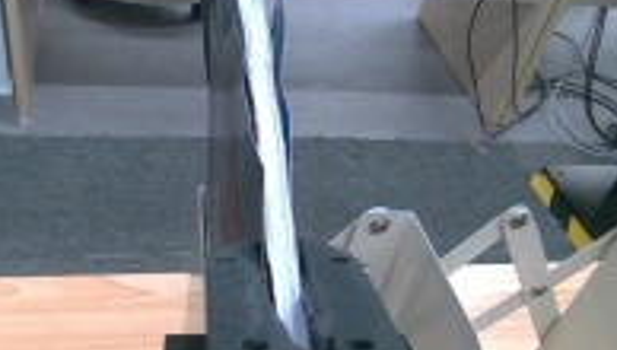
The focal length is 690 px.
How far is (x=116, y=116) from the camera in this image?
161.4 cm

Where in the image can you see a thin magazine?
(252, 116)

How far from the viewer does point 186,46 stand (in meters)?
1.910

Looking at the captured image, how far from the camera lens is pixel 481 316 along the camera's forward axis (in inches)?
14.88

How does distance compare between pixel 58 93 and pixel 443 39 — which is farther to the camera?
pixel 443 39

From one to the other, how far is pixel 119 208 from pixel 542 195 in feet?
3.160

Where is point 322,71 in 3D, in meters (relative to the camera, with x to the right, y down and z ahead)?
(0.031, -0.274, 1.935)

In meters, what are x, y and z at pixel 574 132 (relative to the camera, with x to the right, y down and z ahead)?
(0.672, -0.102, 1.915)

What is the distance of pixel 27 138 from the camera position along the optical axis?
1494mm

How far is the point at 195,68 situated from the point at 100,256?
2.357ft

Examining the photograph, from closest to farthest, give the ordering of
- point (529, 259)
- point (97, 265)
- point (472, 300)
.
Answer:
point (529, 259), point (472, 300), point (97, 265)

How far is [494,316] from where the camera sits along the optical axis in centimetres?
37.6

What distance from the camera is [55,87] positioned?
1.659 meters

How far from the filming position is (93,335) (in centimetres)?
40.1

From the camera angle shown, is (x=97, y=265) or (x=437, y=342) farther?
(x=97, y=265)

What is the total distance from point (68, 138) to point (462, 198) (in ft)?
2.948

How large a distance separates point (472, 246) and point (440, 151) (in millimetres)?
1438

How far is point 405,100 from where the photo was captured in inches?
74.68
